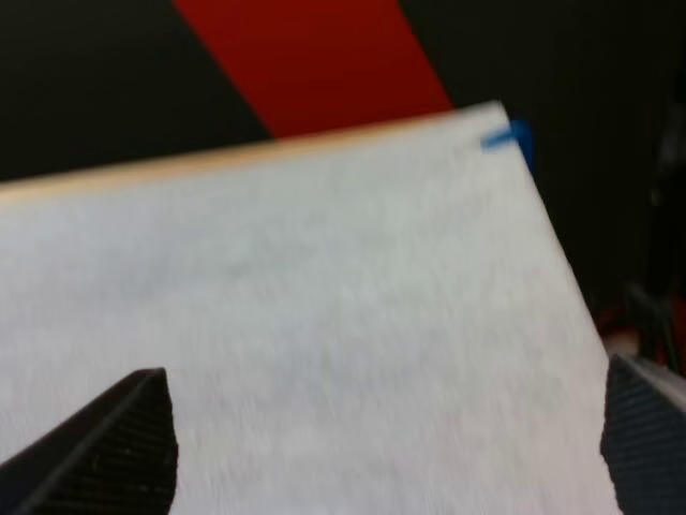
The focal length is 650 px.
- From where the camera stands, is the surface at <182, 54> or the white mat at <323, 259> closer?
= white mat at <323, 259>
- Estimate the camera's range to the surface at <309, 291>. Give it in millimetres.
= 575
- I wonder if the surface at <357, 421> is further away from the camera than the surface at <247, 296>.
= No
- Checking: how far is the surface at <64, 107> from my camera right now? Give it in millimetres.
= 1064
